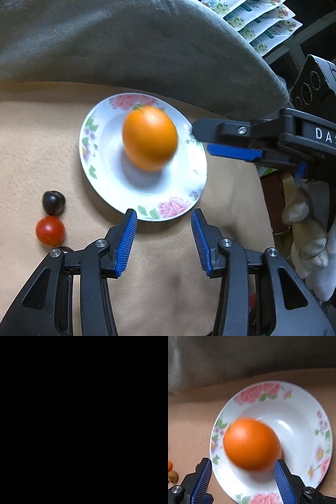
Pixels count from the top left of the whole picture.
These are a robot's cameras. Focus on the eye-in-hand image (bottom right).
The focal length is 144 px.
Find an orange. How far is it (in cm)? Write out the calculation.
Pixel: (252, 443)
Edges: (235, 465), (268, 425)
Span in pixels = √((268 - 235)² + (465 - 425)²) = 52 px
Actual span ≈ 5.9 cm
Distance = focal length · actual span / span in pixels = 144 · 5.9 / 52 = 16.3 cm
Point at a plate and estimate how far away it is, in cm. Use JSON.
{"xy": [301, 427], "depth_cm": 18.1}
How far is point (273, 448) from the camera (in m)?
0.16
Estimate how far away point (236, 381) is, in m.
0.25
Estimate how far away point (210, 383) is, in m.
0.26
